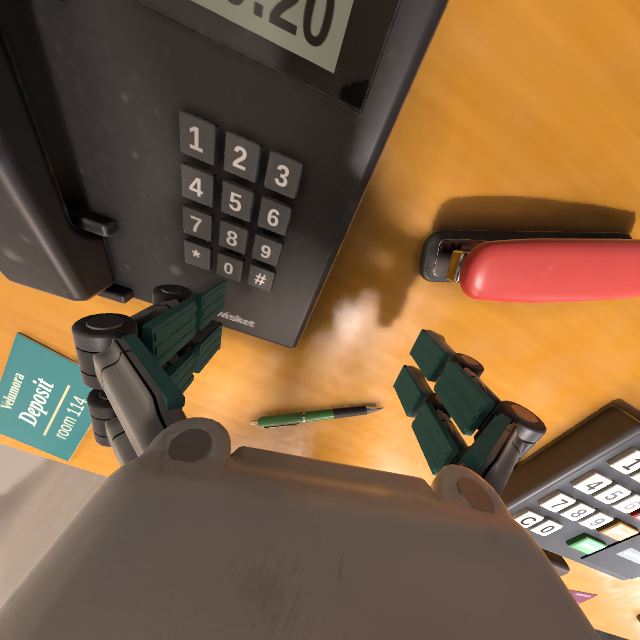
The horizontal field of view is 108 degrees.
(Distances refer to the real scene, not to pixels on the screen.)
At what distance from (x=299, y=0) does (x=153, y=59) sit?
0.060 m

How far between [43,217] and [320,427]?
0.259 meters

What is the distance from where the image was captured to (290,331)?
179 millimetres

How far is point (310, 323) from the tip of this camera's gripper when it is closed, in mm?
56

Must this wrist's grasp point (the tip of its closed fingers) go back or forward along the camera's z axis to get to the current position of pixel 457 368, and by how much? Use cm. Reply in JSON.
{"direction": "back", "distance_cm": 4.0}

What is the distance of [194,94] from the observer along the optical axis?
9.7cm

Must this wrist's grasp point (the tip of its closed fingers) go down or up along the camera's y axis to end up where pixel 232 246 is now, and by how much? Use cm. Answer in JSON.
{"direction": "up", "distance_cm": 5.5}

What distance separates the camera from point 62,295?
0.138 meters

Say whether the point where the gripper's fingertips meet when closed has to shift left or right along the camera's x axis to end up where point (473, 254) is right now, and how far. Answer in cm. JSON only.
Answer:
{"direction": "right", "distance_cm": 8.5}

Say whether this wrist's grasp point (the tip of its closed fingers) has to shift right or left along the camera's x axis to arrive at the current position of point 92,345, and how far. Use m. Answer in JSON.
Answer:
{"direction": "left", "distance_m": 0.064}

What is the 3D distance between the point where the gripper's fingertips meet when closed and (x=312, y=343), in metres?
0.065

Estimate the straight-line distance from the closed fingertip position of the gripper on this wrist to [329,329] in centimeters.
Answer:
5.8

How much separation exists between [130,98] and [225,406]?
238 millimetres

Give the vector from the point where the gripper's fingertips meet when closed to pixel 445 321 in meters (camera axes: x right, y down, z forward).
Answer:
(0.110, -0.010, 0.053)

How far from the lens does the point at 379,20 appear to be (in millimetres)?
79

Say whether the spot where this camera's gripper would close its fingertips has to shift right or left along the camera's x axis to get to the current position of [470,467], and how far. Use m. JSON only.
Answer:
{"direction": "right", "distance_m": 0.043}

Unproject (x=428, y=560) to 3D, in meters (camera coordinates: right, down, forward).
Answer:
(0.018, 0.039, 0.037)

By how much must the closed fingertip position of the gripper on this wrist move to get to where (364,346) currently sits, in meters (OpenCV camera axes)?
(0.042, 0.013, 0.065)

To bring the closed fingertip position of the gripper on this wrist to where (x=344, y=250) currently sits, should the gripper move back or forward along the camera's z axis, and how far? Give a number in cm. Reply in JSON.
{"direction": "forward", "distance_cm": 2.9}

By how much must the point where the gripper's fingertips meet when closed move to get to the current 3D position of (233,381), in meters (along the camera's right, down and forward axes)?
(-0.086, 0.050, 0.084)
